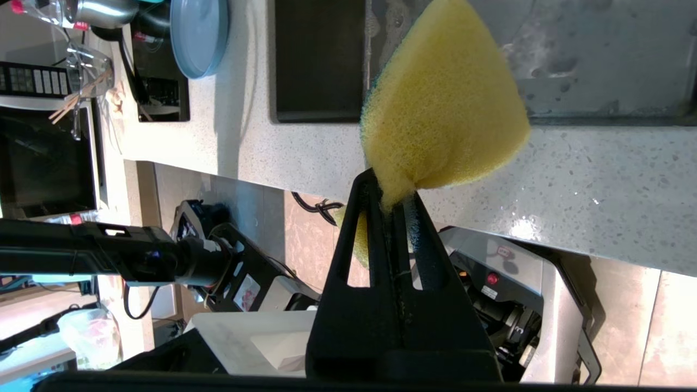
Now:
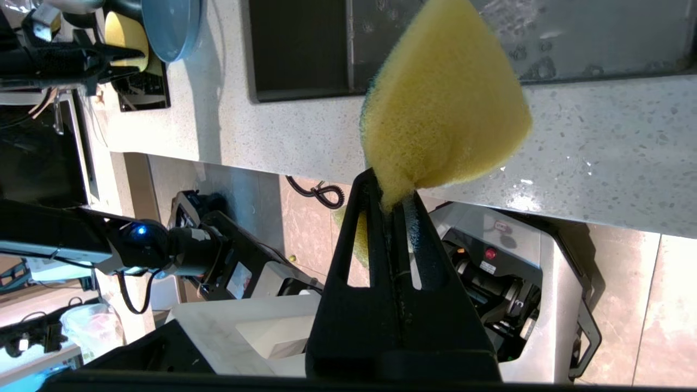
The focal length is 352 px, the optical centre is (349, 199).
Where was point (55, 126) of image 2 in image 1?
[73, 132]
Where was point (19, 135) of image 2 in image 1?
[34, 138]
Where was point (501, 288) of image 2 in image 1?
[502, 314]
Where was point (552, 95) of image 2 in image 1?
[563, 136]
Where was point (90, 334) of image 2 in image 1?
[87, 339]
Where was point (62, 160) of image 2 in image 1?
[75, 165]
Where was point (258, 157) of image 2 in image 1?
[275, 174]
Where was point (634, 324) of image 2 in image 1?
[634, 357]
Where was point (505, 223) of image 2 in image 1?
[508, 249]
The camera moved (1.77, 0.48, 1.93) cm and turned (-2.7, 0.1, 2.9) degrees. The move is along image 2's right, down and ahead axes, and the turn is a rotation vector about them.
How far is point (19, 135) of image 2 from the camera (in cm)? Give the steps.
In image 1: (34, 138)
Lens distortion: small
With the camera's turn undone = (34, 138) rotated by (2.7, -0.1, -2.9) degrees = (27, 137)
Disparity in x = 27 - 19 = 8 px, too small to triangulate
Depth ~ 112.7 cm
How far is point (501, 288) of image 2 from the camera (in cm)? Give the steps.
In image 1: (502, 314)
Lens distortion: small
With the camera's turn undone = (502, 314) rotated by (2.7, -0.1, -2.9) degrees = (504, 288)
Disparity in x = 504 - 501 = 3 px, too small to triangulate
Depth ~ 101.1 cm
